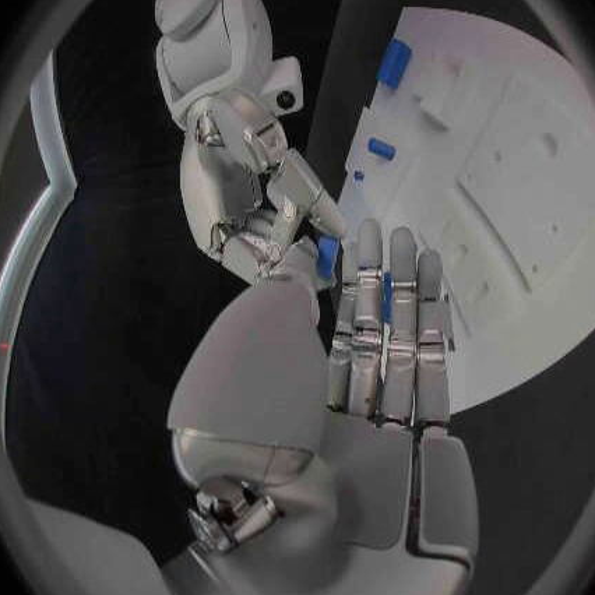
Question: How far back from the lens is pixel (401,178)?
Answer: approximately 204 mm

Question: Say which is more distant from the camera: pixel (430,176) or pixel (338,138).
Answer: pixel (338,138)

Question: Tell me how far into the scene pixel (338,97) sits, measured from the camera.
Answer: approximately 364 mm

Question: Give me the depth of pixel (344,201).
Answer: approximately 368 mm

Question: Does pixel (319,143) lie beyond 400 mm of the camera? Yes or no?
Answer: yes

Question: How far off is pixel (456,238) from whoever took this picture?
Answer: approximately 139 mm

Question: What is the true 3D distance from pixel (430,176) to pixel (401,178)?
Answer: approximately 46 mm

